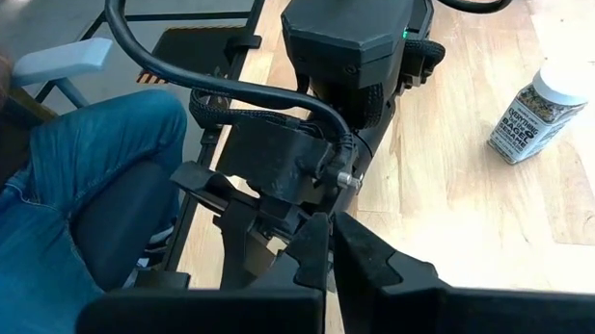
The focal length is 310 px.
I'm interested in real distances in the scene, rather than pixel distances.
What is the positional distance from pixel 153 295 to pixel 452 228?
0.332m

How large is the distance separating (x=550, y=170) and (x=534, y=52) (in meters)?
0.188

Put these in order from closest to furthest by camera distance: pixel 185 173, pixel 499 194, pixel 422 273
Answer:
pixel 422 273
pixel 185 173
pixel 499 194

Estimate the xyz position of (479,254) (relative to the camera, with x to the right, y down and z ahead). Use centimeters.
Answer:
(17.6, 8.5, 29.8)

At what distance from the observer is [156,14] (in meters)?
2.159

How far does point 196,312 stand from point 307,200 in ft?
0.418

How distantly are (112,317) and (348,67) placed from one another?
14.5 cm

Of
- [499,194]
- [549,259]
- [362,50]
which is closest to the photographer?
[362,50]

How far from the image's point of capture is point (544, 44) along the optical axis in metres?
0.423

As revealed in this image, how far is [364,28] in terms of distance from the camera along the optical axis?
14.8cm

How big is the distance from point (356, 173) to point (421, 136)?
20.3cm

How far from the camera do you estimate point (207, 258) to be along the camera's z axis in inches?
13.05

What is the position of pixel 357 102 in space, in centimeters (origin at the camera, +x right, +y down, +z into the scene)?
(3.5, -3.7, 18.1)

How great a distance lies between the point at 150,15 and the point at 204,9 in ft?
1.311

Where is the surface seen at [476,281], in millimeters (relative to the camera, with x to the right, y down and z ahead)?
(167, 107, 286)

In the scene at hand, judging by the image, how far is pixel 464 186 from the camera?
336mm

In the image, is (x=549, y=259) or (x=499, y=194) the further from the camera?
(x=499, y=194)

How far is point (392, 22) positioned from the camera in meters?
0.149

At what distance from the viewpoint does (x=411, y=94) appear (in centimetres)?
40.9

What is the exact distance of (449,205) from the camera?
12.86 inches

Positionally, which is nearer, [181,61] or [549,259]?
[549,259]

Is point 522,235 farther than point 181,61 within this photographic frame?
No

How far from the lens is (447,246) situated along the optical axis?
305 millimetres
